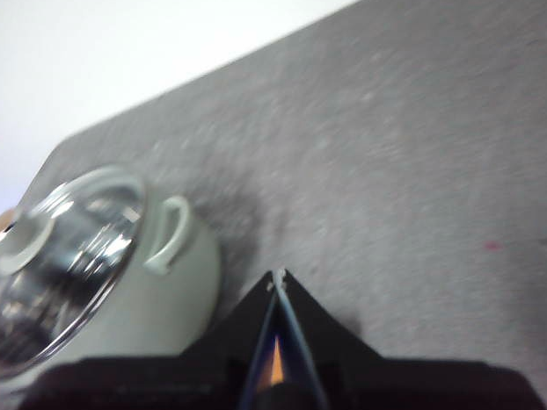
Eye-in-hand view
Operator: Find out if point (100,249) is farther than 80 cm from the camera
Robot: No.
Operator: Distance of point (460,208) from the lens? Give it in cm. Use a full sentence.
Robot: In camera coordinates, point (460,208) has a depth of 35.2 cm.
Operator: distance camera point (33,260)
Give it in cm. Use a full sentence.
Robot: In camera coordinates, point (33,260) has a depth of 35.5 cm.
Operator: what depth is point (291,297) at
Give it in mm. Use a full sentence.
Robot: Point (291,297) sits 109 mm from the camera.
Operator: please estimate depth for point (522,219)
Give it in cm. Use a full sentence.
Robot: The distance between the lens and point (522,219) is 31.9 cm.
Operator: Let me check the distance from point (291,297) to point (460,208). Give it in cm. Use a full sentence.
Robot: The distance of point (291,297) from point (460,208) is about 29.2 cm.
